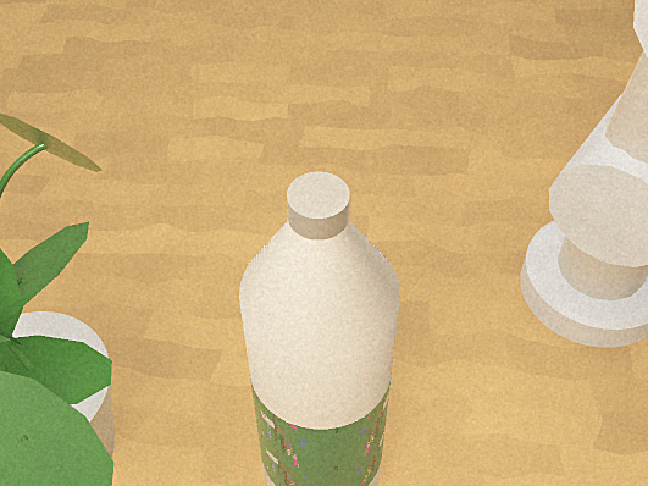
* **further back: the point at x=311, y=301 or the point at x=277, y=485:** point at x=277, y=485
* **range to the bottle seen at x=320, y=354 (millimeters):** 438
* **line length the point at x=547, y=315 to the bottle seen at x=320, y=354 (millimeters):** 334
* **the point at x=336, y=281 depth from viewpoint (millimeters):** 423
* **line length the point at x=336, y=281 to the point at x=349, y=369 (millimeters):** 56
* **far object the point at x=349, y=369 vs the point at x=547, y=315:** point at x=547, y=315
